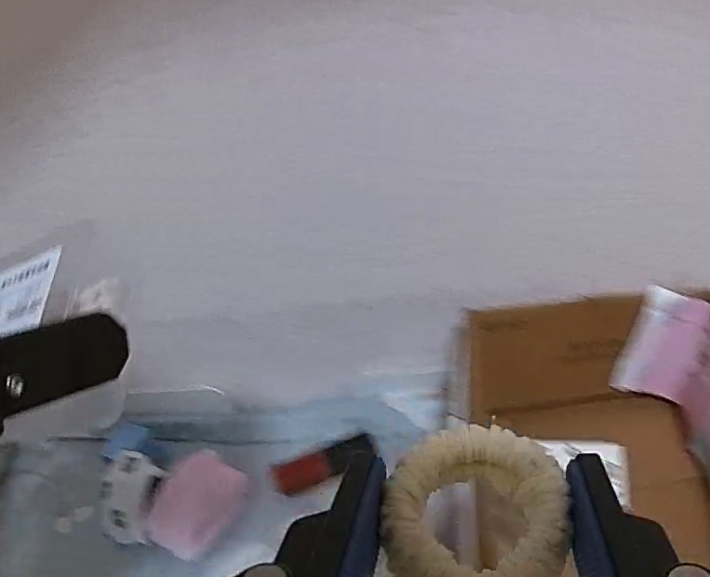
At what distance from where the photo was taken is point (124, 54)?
30.7 cm

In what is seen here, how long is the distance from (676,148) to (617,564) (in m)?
0.301

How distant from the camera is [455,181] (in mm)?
335

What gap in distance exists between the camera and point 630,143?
0.997 feet

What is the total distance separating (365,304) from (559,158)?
163mm

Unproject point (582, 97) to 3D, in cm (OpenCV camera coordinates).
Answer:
(12.5, -11.0, 29.3)

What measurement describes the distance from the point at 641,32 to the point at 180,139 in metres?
0.275

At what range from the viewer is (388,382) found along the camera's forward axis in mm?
433

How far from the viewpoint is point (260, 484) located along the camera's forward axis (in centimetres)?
41.9

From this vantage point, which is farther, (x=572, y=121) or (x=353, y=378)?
(x=353, y=378)

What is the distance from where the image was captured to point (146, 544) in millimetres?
367

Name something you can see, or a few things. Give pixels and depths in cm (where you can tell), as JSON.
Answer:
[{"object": "open cardboard box", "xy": [564, 398], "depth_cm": 40.1}, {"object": "red-black stick", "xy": [317, 468], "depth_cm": 40.3}, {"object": "floss box", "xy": [6, 296]}, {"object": "floral tablecloth", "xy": [33, 529], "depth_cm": 40.5}, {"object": "cream fuzzy hair tie", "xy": [477, 529]}]

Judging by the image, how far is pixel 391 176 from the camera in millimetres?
338

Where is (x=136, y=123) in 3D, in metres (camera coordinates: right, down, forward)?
(-0.140, -0.102, 0.331)

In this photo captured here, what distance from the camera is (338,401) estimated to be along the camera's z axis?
44.8cm

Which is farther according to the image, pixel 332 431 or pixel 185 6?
pixel 332 431

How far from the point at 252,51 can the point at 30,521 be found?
16.31 inches

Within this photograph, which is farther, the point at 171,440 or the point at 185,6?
the point at 171,440
